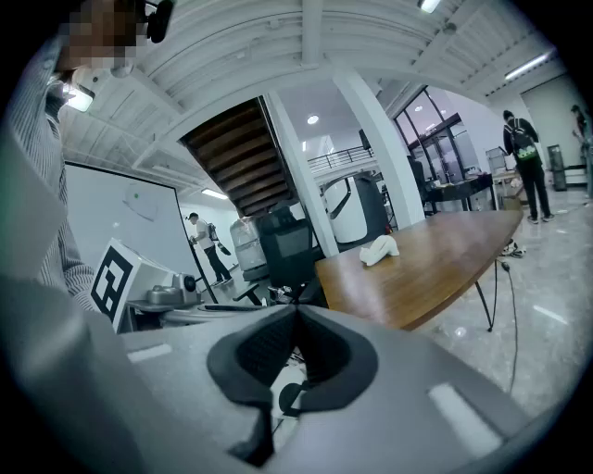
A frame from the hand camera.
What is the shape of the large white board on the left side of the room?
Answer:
Rectangular
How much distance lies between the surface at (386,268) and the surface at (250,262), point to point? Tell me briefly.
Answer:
My estimate is 2.10 meters.
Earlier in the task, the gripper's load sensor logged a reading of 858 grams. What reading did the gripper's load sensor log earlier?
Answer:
The load sensor logged a reading of 858 grams.
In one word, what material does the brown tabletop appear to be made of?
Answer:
Wood
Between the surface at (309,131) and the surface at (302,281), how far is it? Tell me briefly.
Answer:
It's about 6.27 meters.
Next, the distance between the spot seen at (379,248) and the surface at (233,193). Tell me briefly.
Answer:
The distance is about 2.84 meters.
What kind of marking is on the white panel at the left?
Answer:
A black square marker pattern
